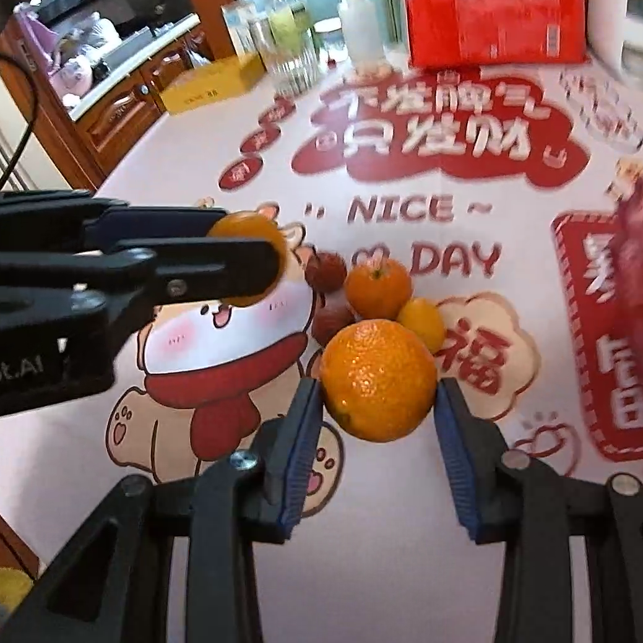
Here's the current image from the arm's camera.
After a left-right mirror of this image, would the red package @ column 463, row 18 sit in the right or left half? left
The red package sits toward which compass direction, west or east, if this photo was taken with the camera level and looking south? west
